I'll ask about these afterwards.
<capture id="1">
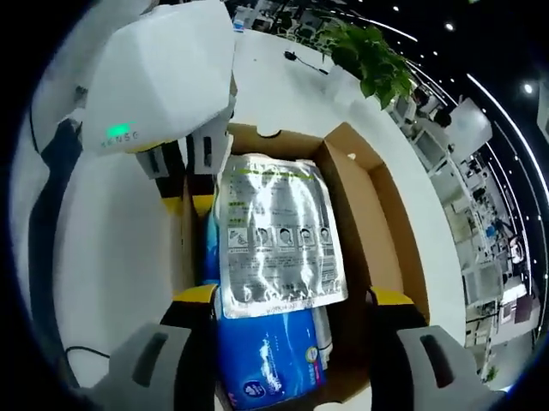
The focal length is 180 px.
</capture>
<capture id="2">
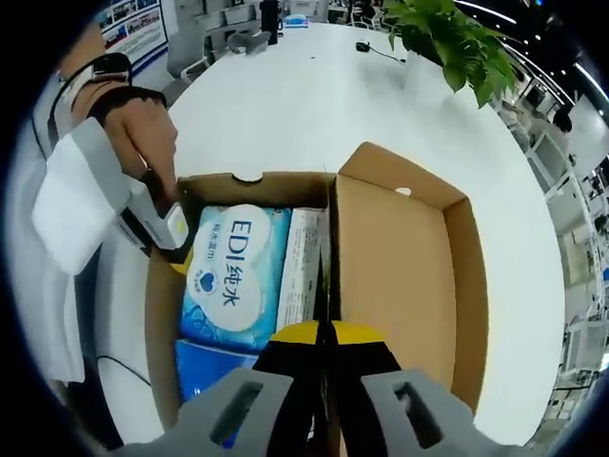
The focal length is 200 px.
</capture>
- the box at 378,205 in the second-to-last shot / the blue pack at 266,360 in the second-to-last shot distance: 0.275 meters.
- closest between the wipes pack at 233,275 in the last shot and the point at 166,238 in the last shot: The point at 166,238 in the last shot.
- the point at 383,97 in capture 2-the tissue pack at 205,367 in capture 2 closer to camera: The tissue pack at 205,367 in capture 2.
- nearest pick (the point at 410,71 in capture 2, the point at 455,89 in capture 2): The point at 455,89 in capture 2.
